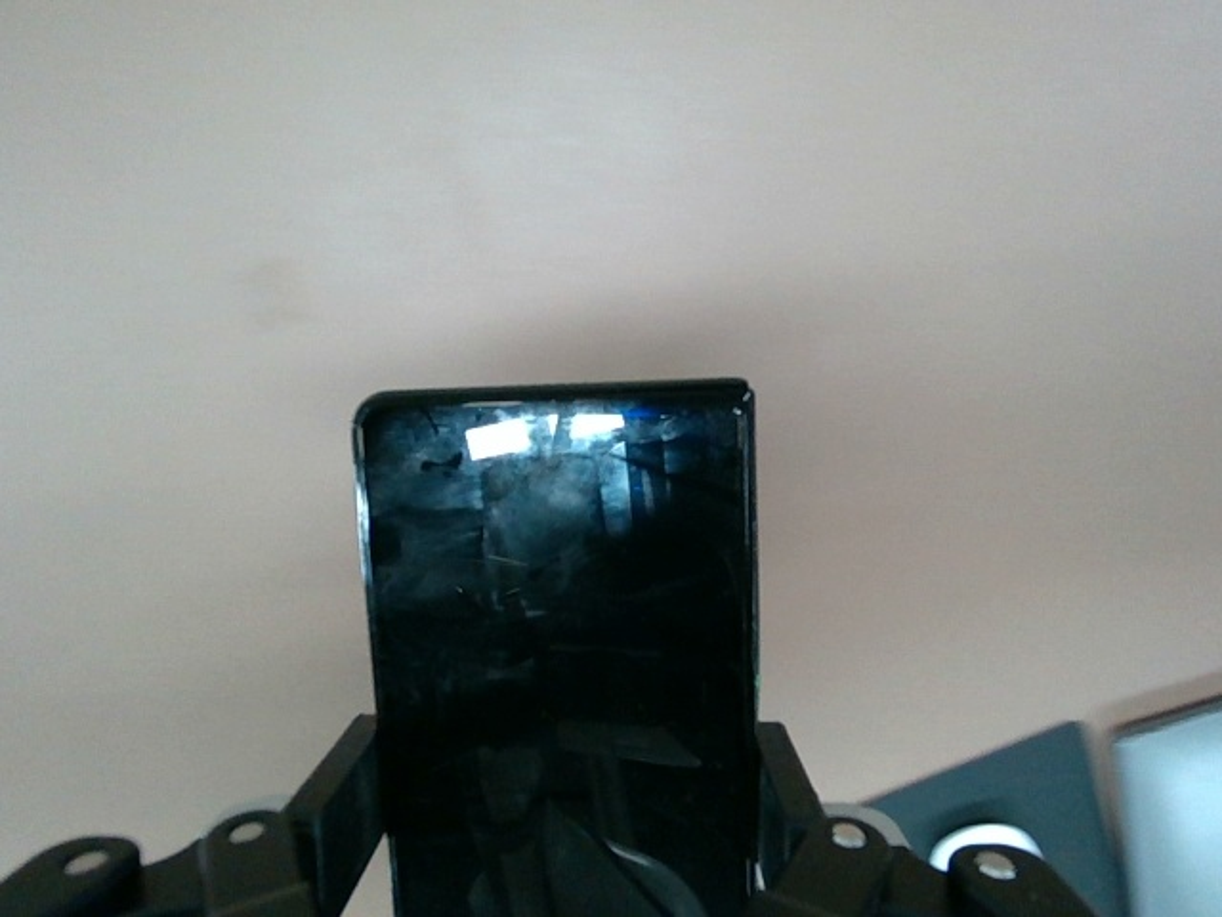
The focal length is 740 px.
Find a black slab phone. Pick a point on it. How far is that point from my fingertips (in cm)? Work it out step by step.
Where the fingertips would meet: at (570, 746), depth ≈ 16.4 cm
Black slab phone: at (558, 535), depth ≈ 12.9 cm
Forward = object depth − fingertip depth = 12.9 − 16.4 = -3.5 cm
Right of the fingertips ≈ 0.0 cm
Down from the fingertips ≈ -5.0 cm
Straight-line distance = √(forward² + right² + down²) = √((-3.5)² + 0.0² + (-5.0)²) = 6.1 cm
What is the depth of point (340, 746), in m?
0.139
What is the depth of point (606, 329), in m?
0.346
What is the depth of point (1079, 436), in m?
0.377
